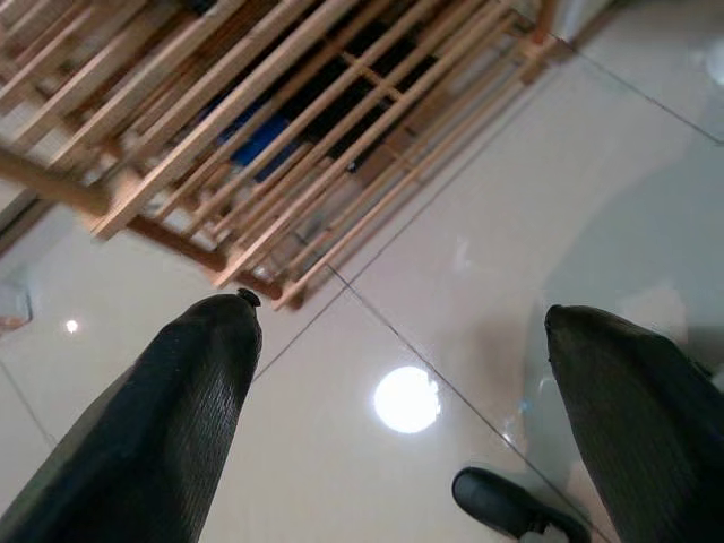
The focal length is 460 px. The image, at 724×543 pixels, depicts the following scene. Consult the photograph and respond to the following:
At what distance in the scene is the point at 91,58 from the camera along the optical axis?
35.9cm

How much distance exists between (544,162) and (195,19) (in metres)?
0.588

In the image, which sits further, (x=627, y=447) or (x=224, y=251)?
(x=224, y=251)

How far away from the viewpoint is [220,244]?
20.26 inches

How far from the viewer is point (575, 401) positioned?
90mm

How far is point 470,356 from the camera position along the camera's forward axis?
704 millimetres

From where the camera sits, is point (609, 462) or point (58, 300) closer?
point (609, 462)

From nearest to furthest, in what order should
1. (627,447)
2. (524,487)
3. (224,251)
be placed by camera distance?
(627,447) → (224,251) → (524,487)

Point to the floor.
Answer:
[475,259]

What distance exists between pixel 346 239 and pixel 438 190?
0.178 metres

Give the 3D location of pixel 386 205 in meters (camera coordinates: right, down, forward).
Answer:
(0.031, -0.109, 0.745)

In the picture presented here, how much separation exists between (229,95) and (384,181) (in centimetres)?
44.0

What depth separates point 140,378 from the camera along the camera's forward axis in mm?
64

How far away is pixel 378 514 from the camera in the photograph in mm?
678

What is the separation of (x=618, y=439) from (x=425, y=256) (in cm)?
68.5

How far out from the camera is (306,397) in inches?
29.28

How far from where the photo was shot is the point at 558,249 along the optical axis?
0.717m

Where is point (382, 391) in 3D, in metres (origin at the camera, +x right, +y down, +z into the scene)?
(0.025, 0.187, 0.720)
